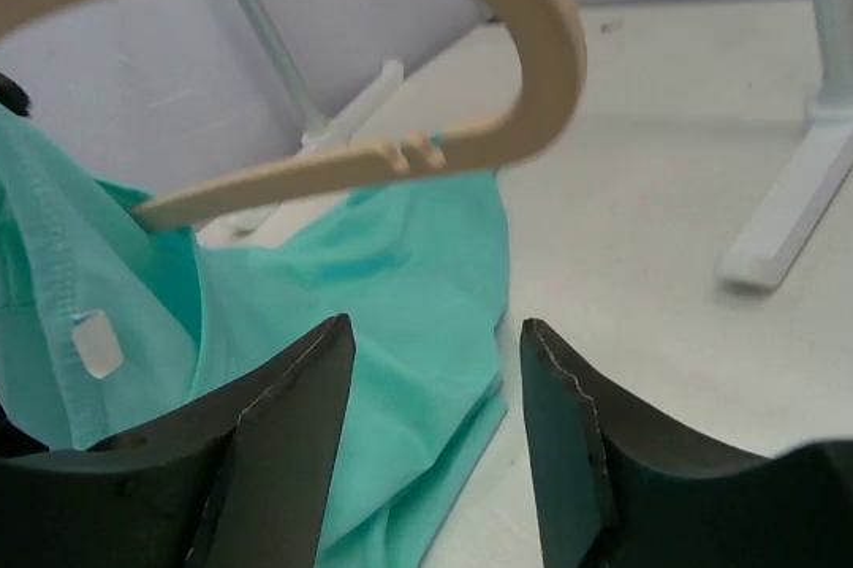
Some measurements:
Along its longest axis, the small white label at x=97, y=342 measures 2.3 cm.
